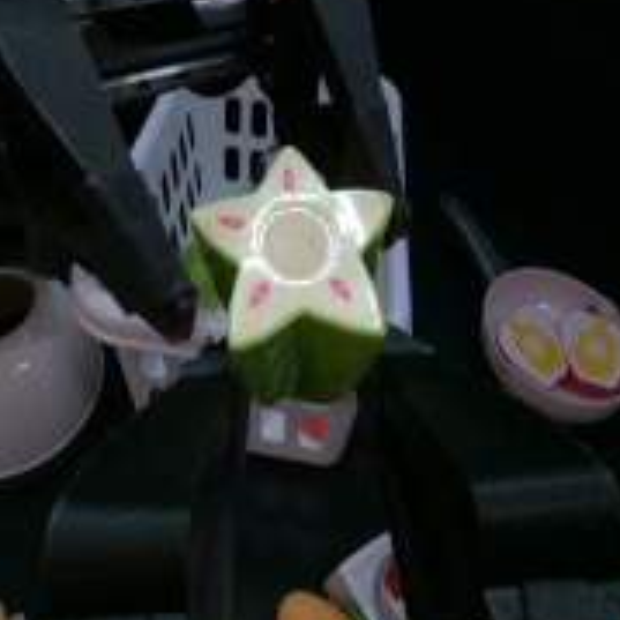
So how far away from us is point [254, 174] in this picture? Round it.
About 21 inches from the camera.
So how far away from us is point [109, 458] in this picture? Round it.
About 3 inches from the camera.
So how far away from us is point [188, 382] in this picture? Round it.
About 4 inches from the camera.
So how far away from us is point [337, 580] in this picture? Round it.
About 13 inches from the camera.
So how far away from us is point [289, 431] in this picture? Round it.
About 14 inches from the camera.
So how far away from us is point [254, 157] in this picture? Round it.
About 21 inches from the camera.
